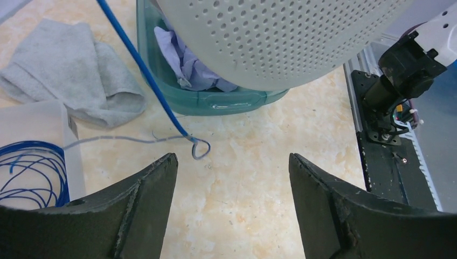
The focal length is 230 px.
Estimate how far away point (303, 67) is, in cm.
13.9
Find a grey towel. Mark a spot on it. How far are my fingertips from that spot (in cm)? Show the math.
Where the fingertips would meet: pixel (232, 159), depth ≈ 14.9 cm
Grey towel: pixel (66, 67), depth ≈ 34.9 cm
Forward = object depth - fingertip depth = 34.9 - 14.9 = 20.0 cm
Right of the fingertips ≈ -25.2 cm
Down from the fingertips ≈ -11.4 cm
Straight-line distance = √(forward² + right² + down²) = √(20.0² + (-25.2)² + (-11.4)²) = 34.1 cm
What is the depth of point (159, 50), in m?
0.44
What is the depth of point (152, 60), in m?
0.38
